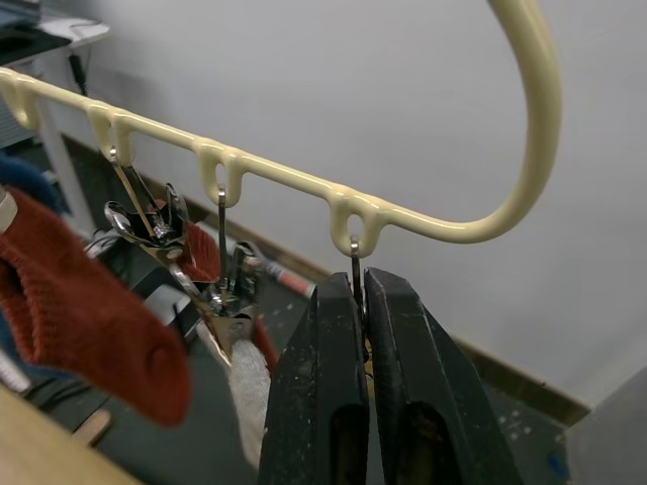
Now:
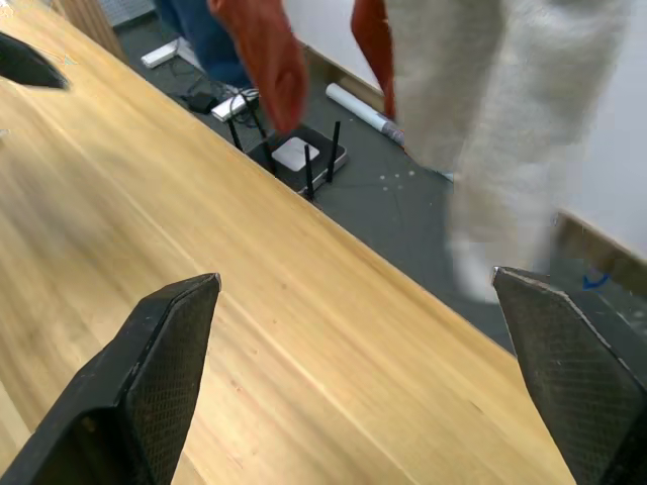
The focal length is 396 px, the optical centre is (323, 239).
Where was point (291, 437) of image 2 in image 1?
out of view
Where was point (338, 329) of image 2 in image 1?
out of view
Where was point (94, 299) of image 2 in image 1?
out of view
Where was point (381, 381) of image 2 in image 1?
out of view
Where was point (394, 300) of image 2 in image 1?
out of view
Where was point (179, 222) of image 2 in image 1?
out of view
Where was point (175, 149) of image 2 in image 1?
out of view
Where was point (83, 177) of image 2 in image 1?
out of view
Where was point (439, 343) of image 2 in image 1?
out of view
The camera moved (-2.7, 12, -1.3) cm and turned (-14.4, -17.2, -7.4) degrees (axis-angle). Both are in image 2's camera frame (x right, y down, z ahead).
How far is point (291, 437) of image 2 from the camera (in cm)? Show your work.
In image 1: out of view, so can't triangulate
Estimated depth ~ 23.3 cm
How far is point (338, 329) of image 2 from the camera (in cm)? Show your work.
In image 1: out of view, so can't triangulate
Estimated depth ~ 27.0 cm
